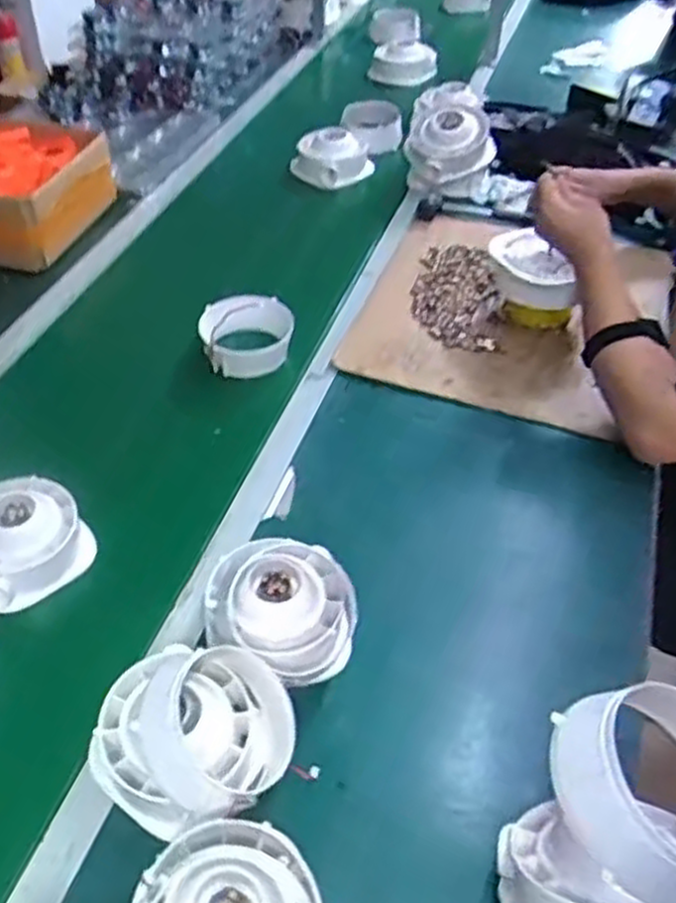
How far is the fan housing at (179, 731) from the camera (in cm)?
66.6
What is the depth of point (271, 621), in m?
0.724
